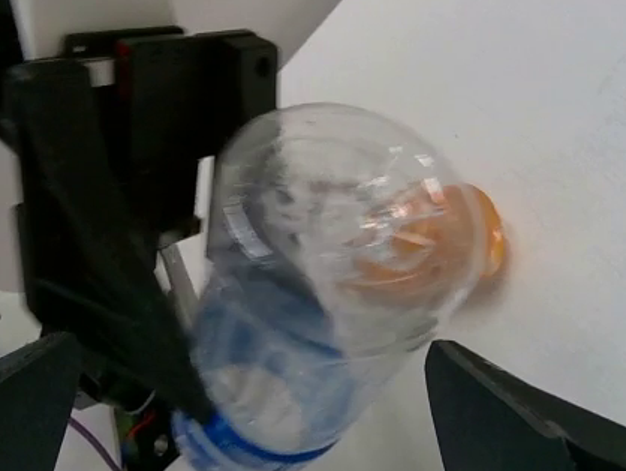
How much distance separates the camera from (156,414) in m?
0.570

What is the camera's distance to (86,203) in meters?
0.190

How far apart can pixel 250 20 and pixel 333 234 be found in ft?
2.106

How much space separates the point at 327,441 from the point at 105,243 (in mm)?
99

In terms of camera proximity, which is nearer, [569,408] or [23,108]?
[569,408]

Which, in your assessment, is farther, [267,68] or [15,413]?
[267,68]

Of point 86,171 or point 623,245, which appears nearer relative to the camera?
point 86,171

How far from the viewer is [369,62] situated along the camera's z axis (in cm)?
64.0

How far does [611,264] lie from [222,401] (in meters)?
0.282

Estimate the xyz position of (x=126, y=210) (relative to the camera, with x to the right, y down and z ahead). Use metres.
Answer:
(-0.065, -0.008, 0.201)

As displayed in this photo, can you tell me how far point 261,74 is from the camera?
0.240 meters

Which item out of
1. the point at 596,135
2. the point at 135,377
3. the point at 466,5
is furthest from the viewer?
the point at 466,5

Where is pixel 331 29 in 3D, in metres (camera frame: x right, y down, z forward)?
(0.021, -0.242, 0.720)

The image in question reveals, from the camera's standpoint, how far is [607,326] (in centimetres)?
35.3

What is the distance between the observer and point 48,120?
0.181 m

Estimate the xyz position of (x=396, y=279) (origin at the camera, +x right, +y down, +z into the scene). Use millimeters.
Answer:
(21, 11, 151)

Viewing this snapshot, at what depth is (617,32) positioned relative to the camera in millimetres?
454

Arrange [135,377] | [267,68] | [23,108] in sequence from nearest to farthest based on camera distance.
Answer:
[23,108] → [135,377] → [267,68]

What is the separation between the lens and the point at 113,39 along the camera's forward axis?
8.67 inches

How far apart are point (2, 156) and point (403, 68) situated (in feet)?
1.547

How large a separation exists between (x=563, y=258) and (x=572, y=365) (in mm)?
73

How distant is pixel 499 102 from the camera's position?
19.50 inches

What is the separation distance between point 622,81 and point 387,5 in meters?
0.308
